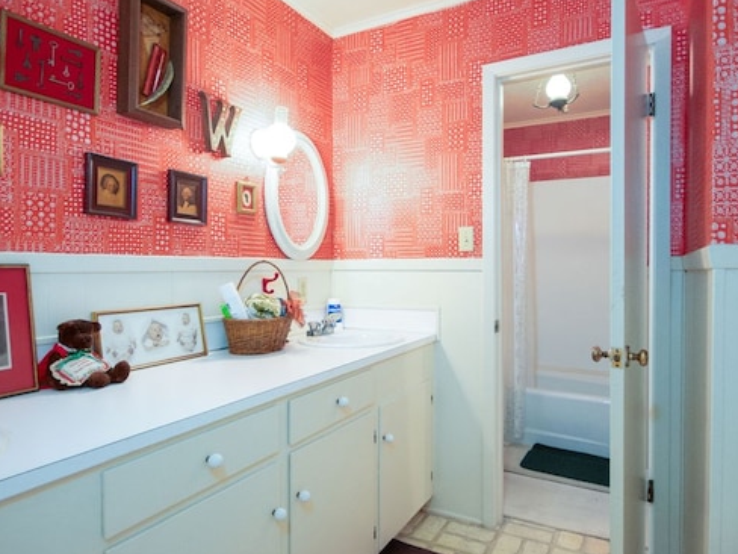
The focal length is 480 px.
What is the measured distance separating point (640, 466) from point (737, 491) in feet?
1.67

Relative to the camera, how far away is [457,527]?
2178 mm

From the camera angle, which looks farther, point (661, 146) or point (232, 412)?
point (661, 146)

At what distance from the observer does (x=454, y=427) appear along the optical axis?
2260mm

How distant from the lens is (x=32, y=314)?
1.23 meters

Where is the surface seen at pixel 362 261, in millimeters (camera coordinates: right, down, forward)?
(-36, -80, 2469)

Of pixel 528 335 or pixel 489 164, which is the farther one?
pixel 528 335

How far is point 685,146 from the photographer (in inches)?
73.5

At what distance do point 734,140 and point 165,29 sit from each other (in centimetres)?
174

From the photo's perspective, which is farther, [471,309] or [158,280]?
[471,309]

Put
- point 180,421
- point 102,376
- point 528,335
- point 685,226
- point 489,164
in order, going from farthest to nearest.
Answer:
point 528,335 > point 489,164 > point 685,226 > point 102,376 > point 180,421

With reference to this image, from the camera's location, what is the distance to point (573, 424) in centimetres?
309

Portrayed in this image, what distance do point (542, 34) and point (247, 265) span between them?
5.23 ft

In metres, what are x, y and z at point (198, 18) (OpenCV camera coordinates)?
(-0.63, -0.95, 1.79)

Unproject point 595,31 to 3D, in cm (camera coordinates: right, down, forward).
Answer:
(92, -100, 202)

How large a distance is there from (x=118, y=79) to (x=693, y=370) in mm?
2124

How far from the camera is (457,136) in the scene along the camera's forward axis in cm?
226

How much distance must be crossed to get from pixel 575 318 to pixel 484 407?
156 centimetres

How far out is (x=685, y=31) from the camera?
1877 mm

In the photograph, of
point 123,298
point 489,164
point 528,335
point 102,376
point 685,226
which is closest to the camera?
point 102,376

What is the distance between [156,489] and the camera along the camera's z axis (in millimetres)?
927

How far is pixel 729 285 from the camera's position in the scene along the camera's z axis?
1244 mm

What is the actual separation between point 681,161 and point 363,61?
151 centimetres
